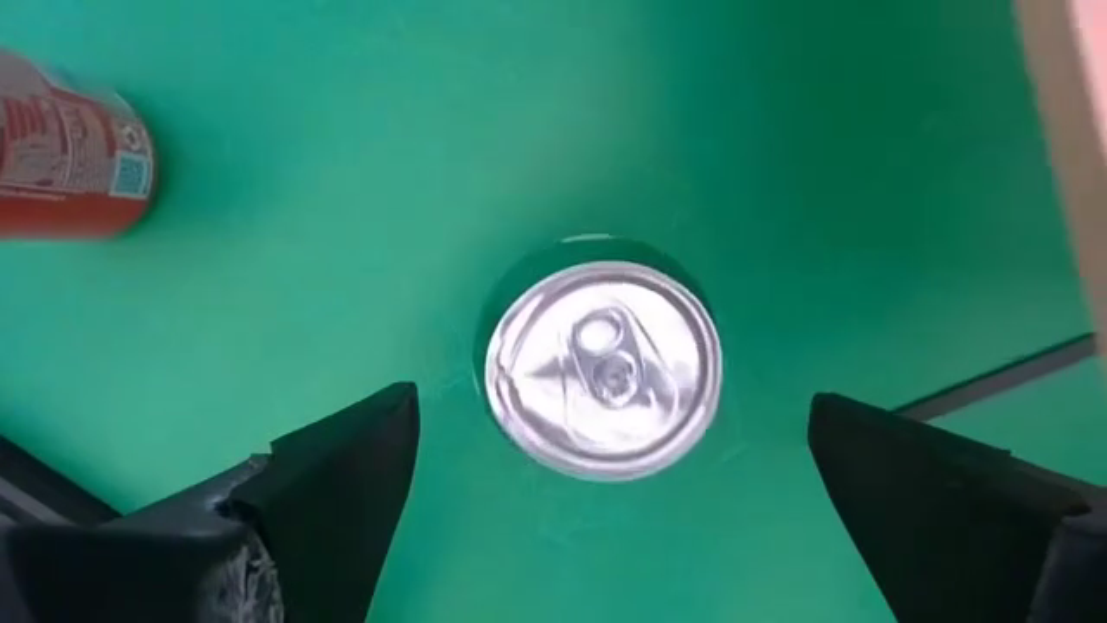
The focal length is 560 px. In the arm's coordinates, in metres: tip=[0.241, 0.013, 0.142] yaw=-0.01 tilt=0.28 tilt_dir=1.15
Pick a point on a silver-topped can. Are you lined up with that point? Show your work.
Silver-topped can: at (597, 340)
Going straight down, the gripper lands at: (593, 393)
Offset right in the picture ~ 0.001 m
Offset up in the picture ~ 0.012 m
Picture right, in the arm's axes = (cos(yaw), sin(yaw)) = (cos(-0.01), sin(-0.01)) = (1.000, -0.010)
Picture up, in the arm's axes = (-sin(yaw), cos(yaw)) = (0.010, 1.000)
Move = offset right * picture right + offset up * picture up = 0.001 * (1.000, -0.010) + 0.012 * (0.010, 1.000) = (0.001, 0.012) m
New position = tip + move = (0.241, 0.013) + (0.001, 0.012) = (0.242, 0.025) m
Distance to move = sqrt(0.001**2 + 0.012**2) = 0.012 m
Lined up (within 0.02 m)? 0.012 < 0.02, so yes
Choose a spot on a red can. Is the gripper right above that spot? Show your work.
Red can: at (75, 137)
Going straight down, the gripper lands at: (593, 393)
Offset right in the picture ~ -0.162 m
Offset up in the picture ~ 0.071 m
Picture right, in the arm's axes = (cos(yaw), sin(yaw)) = (cos(-0.01), sin(-0.01)) = (1.000, -0.010)
Picture up, in the arm's axes = (-sin(yaw), cos(yaw)) = (0.010, 1.000)
Move = offset right * picture right + offset up * picture up = -0.162 * (1.000, -0.010) + 0.071 * (0.010, 1.000) = (-0.161, 0.073) m
New position = tip + move = (0.241, 0.013) + (-0.161, 0.073) = (0.080, 0.086) m
Distance to move = sqrt((-0.161)**2 + 0.073**2) = 0.177 m
Lined up (within 0.02 m)? 0.177 >= 0.02, so no
